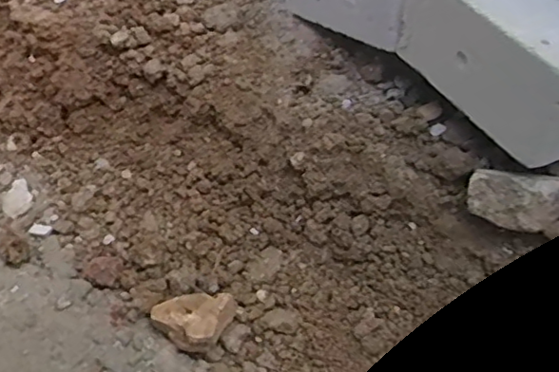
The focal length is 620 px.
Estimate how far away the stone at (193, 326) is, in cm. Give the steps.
Endpoints: (150, 313), (236, 313)
Real size ≈ 8.5 cm
Size in the image = 236 − 150 = 86 px
Distance = focal length × real size ÷ size in the image = 620 × 8.5 ÷ 86 = 61.3 cm
